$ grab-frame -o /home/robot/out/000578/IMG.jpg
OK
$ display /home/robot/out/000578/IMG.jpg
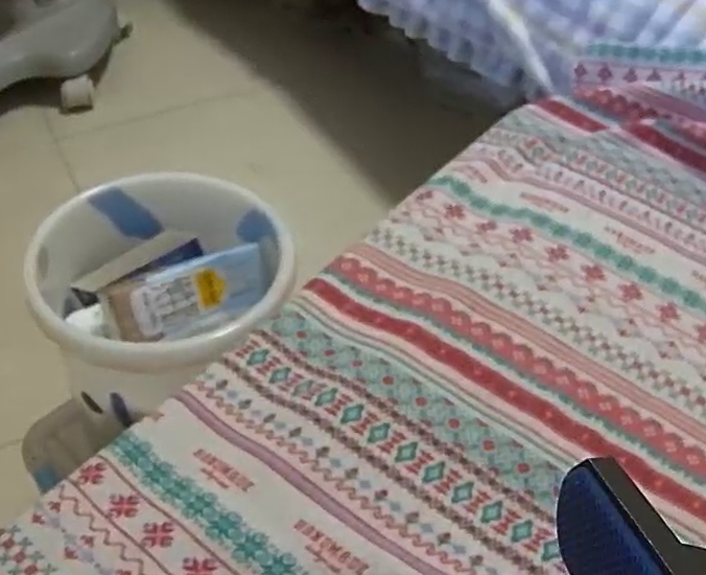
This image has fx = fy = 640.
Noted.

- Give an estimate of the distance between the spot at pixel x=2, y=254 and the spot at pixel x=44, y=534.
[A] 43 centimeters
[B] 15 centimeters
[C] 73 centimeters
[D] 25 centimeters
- [C] 73 centimeters
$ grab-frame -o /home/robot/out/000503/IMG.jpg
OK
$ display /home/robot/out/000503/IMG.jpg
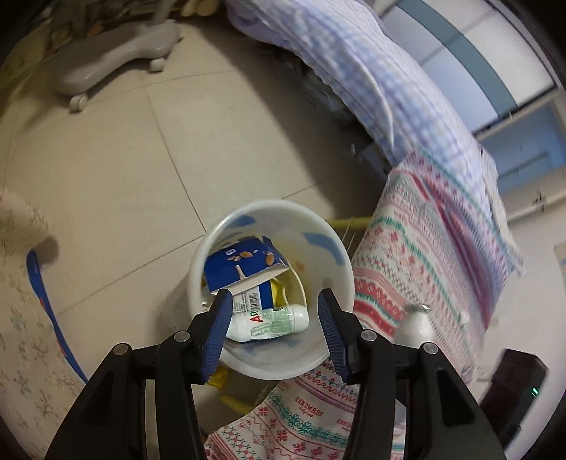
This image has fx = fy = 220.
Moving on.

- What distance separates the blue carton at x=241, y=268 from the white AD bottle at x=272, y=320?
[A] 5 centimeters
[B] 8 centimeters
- [B] 8 centimeters
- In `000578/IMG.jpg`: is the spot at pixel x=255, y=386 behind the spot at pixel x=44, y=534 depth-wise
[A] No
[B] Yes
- [B] Yes
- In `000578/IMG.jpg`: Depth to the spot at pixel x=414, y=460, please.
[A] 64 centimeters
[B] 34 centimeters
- [B] 34 centimeters
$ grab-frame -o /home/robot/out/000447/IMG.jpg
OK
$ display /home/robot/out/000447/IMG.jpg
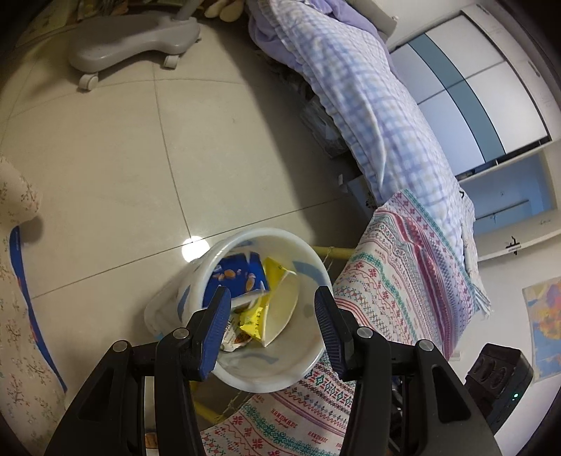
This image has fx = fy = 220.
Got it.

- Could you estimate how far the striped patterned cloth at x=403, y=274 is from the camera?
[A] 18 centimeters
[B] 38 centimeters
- [B] 38 centimeters
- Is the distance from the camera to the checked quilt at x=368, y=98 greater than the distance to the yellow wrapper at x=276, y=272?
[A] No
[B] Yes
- [B] Yes
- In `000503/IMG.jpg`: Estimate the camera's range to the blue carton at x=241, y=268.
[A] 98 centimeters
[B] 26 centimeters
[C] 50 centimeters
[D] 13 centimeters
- [B] 26 centimeters
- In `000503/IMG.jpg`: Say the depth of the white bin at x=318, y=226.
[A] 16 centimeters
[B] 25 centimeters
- [B] 25 centimeters
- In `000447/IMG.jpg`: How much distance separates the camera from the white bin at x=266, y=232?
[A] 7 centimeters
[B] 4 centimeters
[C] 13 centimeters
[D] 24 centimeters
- [D] 24 centimeters
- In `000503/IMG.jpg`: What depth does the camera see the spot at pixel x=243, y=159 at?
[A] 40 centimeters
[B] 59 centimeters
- [B] 59 centimeters
